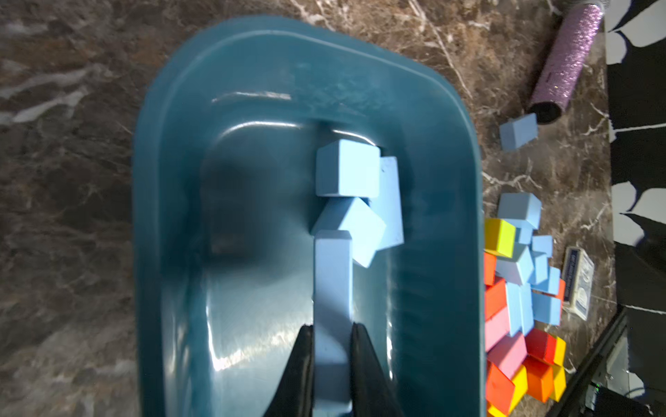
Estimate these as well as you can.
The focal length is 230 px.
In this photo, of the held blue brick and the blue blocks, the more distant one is the blue blocks.
